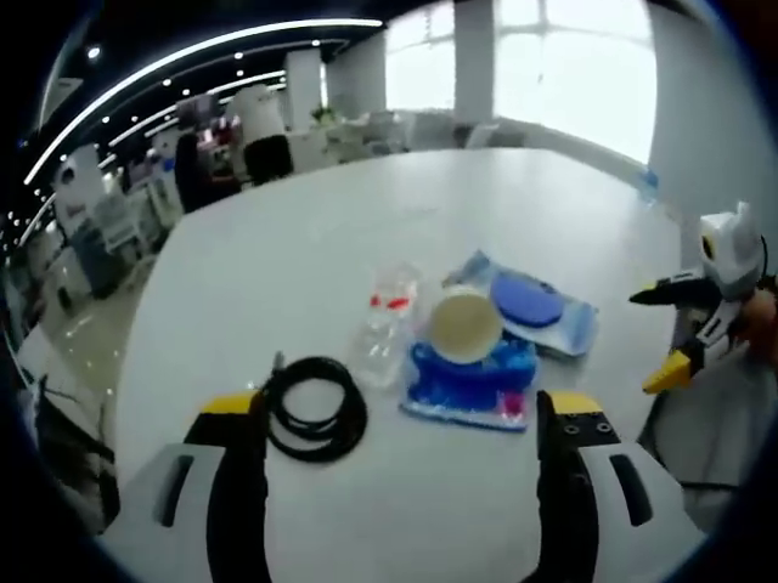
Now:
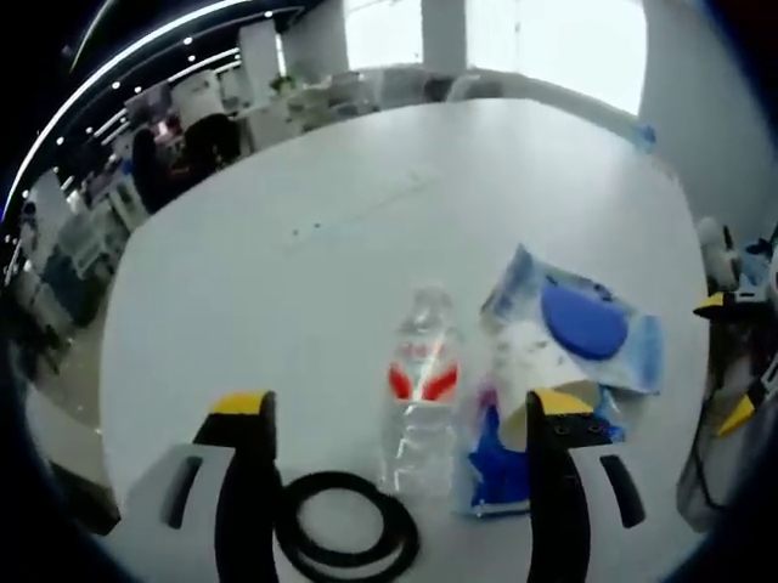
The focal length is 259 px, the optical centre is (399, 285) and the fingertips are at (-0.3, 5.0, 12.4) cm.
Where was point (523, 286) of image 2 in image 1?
[476, 276]
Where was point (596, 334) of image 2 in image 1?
[532, 310]
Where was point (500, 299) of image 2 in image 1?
[457, 281]
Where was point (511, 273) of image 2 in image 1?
[467, 267]
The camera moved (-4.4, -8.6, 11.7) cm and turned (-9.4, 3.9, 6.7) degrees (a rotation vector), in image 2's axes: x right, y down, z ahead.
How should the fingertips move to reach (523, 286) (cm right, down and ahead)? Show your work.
Same point in image 1: (476, 276)
Lens distortion: too large to triangulate
Estimated depth ≈ 24.9 cm
Right of the camera ≈ 13.0 cm
Down from the camera ≈ 0.1 cm
From the fingertips = (right, down, depth) - fingertips = (13.0, 0.1, 24.9) - (-0.3, 5.0, 12.4) = (13.3, -4.9, 12.5) cm
Between the fingers? no
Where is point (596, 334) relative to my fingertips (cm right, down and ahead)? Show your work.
Same point in image 1: (532, 310)
Lens distortion: too large to triangulate
Estimated depth ≈ 19.8 cm
Right of the camera ≈ 19.6 cm
Down from the camera ≈ 4.9 cm
From the fingertips = (right, down, depth) - fingertips = (19.6, 4.9, 19.8) - (-0.3, 5.0, 12.4) = (19.9, -0.1, 7.4) cm
Between the fingers? no
